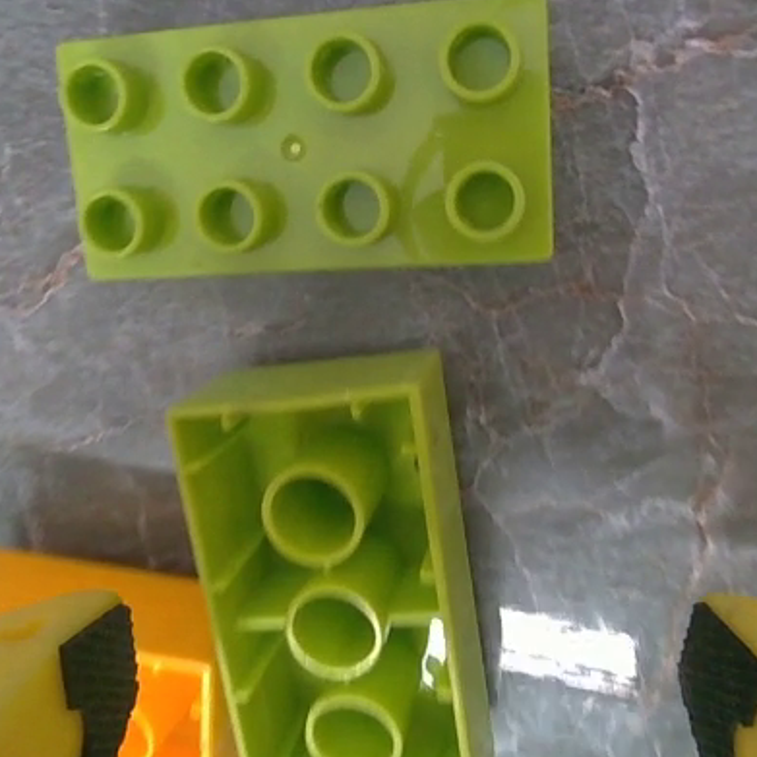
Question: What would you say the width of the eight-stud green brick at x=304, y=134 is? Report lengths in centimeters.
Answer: 3.1 cm.

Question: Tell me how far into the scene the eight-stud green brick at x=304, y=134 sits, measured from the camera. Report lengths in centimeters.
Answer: 9.6 cm.

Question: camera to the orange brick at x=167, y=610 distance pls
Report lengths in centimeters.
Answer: 10.8 cm.

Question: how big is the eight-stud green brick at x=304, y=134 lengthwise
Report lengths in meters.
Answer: 0.063 m.

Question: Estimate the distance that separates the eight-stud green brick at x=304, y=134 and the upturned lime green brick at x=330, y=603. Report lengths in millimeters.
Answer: 61 mm.

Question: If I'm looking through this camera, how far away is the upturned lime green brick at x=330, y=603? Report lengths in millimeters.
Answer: 100 mm.

